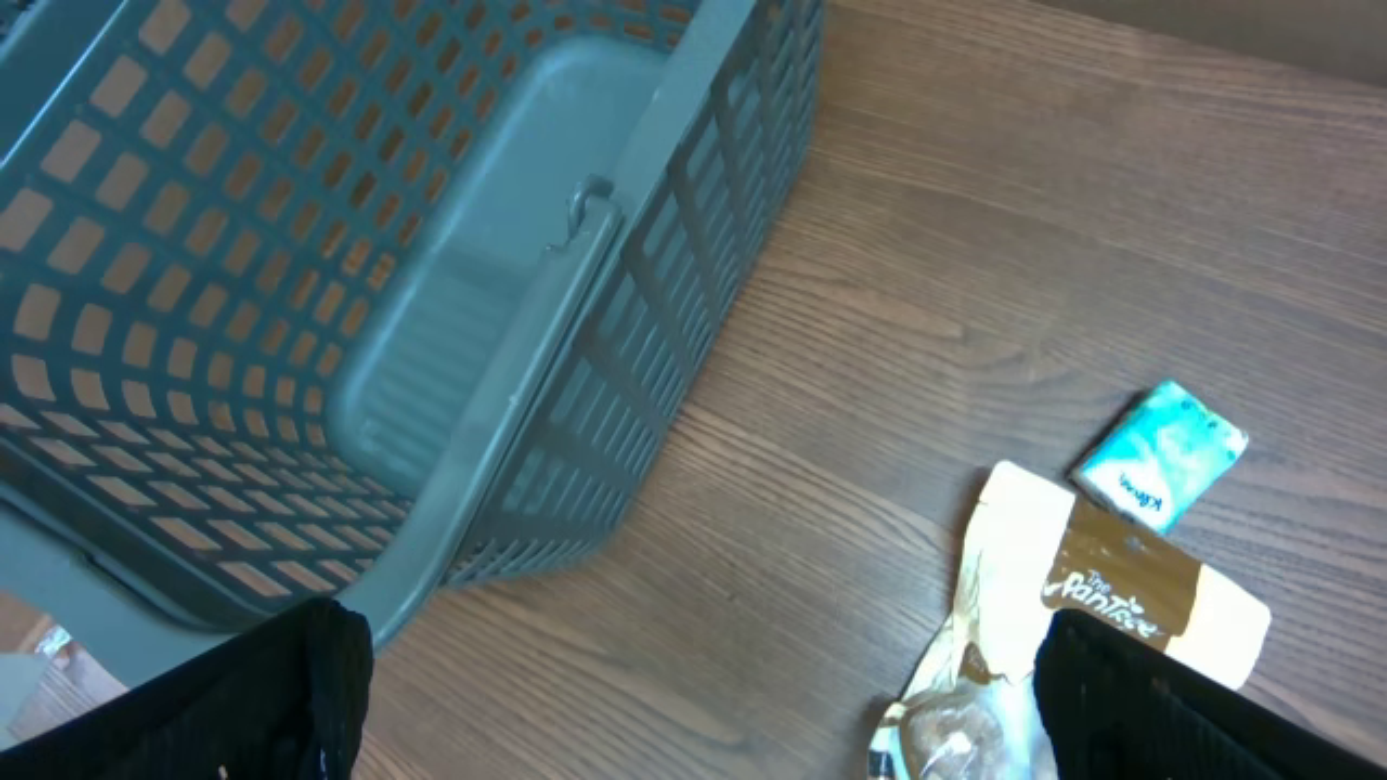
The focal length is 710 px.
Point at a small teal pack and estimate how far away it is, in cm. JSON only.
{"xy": [1173, 445], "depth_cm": 37.7}
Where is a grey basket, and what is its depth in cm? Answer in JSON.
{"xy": [386, 217], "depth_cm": 47.3}
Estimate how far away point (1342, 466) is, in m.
0.39
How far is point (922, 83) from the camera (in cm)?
50.2
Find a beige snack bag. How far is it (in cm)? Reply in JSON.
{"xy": [1056, 555], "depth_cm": 35.9}
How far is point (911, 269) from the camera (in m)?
0.47
